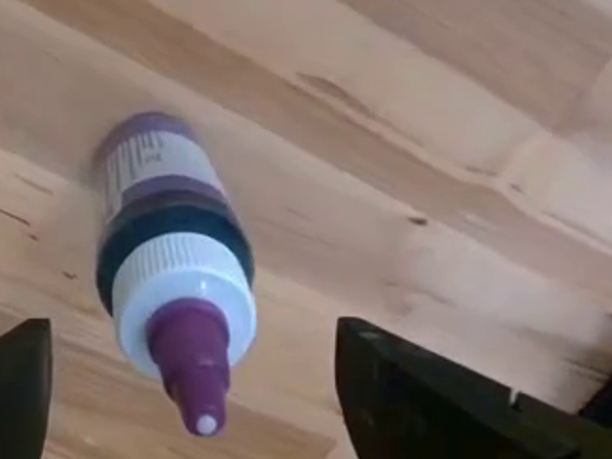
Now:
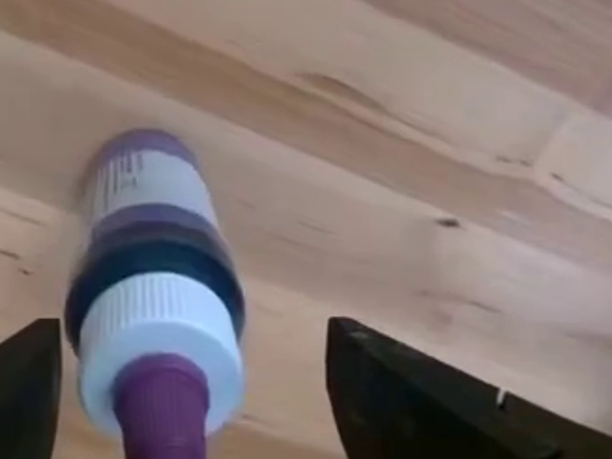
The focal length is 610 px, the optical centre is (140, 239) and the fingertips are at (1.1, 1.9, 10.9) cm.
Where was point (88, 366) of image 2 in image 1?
[125, 307]
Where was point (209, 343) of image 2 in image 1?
[232, 292]
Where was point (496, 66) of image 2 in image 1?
[473, 84]
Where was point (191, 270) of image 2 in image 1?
[215, 233]
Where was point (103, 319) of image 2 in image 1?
[139, 268]
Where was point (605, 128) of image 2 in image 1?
[562, 149]
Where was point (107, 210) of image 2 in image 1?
[134, 179]
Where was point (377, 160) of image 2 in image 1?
[360, 158]
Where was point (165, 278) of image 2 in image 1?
[194, 237]
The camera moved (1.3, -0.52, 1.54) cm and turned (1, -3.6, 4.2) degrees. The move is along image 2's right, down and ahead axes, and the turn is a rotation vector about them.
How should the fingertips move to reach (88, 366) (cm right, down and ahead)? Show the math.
Same point in image 1: (125, 307)
Lens distortion: small
With the camera's turn undone = (125, 307) rotated by (-1, 3.6, -4.2) degrees = (169, 317)
Parallax in x = 169 - 88 = 81 px
Pixels from centre = 169 - 140 = 29 px
Depth = (focal length * move right - pixels from centre * move ahead) / parallax = (610 * 1.3 - 29 * 1.54) / 81 = (793 - 44.66) / 81 = 748.34 / 81 = 9.2 cm
Right of the camera = (x - centre x) * depth / focal length = (88 - 140) * 9.2 / 610 = -0.8 cm
Down from the camera = (y - centre y) * depth / focal length = (366 - 239) * 9.2 / 610 = 1.9 cm
Offset = (right, down, depth) - fingertips = (-0.8, 1.9, 9.2) - (1.1, 1.9, 10.9) = (-1.9, 0.0, -1.7) cm
Between the fingers? yes
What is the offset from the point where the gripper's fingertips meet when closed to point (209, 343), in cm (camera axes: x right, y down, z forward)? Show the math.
Same point in image 1: (232, 292)
Lens distortion: small
With the camera's turn undone = (232, 292) rotated by (-1, 3.6, -4.2) degrees = (276, 295)
Parallax in x = 276 - 209 = 67 px
Pixels from centre = 276 - 140 = 136 px
Depth = (focal length * move right - pixels from centre * move ahead) / parallax = (610 * 1.3 - 136 * 1.54) / 67 = (793 - 209.44) / 67 = 583.56 / 67 = 8.7 cm
Right of the camera = (x - centre x) * depth / focal length = (209 - 140) * 8.7 / 610 = 1.0 cm
Down from the camera = (y - centre y) * depth / focal length = (343 - 239) * 8.7 / 610 = 1.5 cm
Offset = (right, down, depth) - fingertips = (1.0, 1.5, 8.7) - (1.1, 1.9, 10.9) = (-0.1, -0.4, -2.2) cm
Between the fingers? maybe
